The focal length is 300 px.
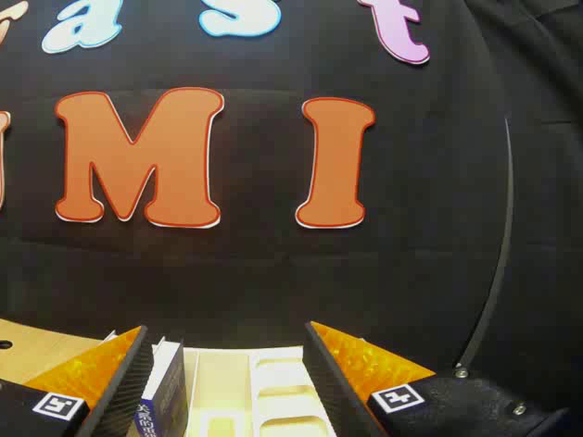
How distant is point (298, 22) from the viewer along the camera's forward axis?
557mm

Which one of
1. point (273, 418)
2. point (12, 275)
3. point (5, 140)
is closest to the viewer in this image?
point (273, 418)

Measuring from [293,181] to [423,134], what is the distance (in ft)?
1.231

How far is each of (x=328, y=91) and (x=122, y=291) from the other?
2.320 feet

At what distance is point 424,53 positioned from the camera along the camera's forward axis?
64.2 cm

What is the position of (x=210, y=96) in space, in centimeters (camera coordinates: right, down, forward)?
(-15.3, -28.4, 54.4)

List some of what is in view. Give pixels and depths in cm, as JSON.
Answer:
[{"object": "blue book", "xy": [165, 409], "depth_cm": 27.8}, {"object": "rack", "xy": [270, 413], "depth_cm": 31.2}]

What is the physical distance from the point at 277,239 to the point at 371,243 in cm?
23.2

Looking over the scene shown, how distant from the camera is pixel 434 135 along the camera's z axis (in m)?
0.688

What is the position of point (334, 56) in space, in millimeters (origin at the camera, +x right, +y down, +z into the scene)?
(123, -415, 591)

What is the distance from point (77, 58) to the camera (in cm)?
45.2

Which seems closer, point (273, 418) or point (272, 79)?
point (273, 418)

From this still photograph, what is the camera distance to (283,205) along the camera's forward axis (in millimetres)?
630

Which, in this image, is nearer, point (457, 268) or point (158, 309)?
point (158, 309)

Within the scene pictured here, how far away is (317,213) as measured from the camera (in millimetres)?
650

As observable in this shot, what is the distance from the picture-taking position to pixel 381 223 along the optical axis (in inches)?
27.39

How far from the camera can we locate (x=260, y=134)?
587mm

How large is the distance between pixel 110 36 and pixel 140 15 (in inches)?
3.68
